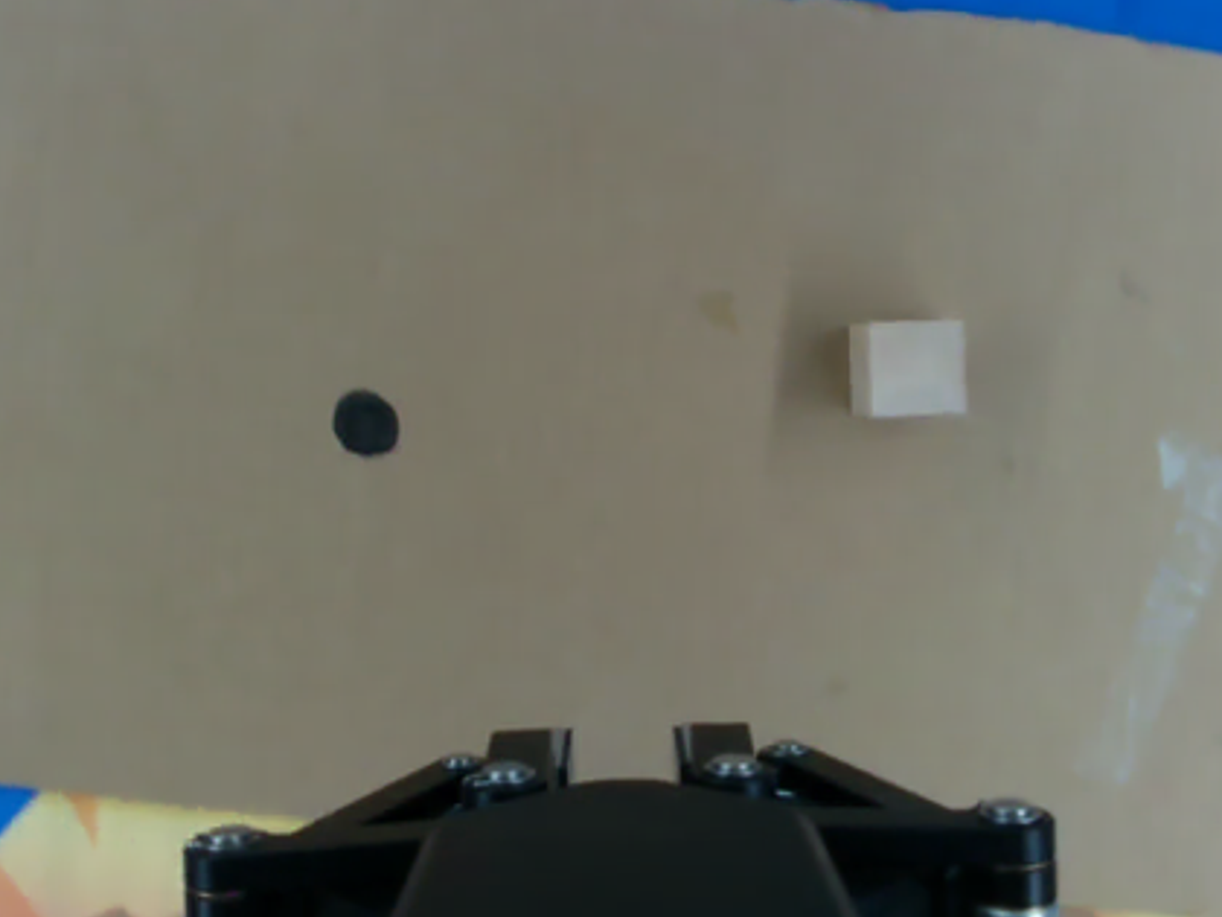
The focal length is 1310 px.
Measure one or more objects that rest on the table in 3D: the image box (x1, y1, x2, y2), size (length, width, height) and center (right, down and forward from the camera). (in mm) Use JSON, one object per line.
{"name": "white wooden block", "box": [850, 320, 966, 419], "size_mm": [36, 28, 33], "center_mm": [94, -28, 421]}

